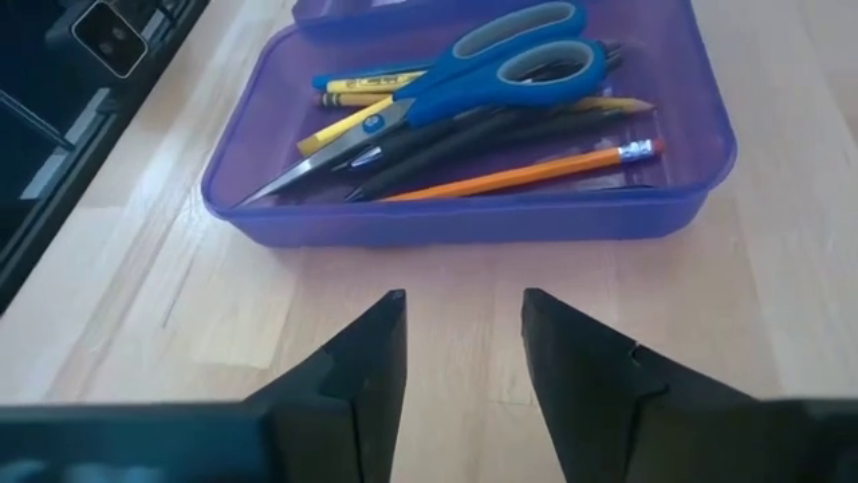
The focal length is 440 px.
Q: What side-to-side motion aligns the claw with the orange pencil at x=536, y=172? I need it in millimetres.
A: Right by 38 millimetres.
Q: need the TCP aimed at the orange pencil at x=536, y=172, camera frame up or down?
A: Up.
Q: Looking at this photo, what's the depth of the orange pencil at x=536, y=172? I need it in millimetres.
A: 194 millimetres.
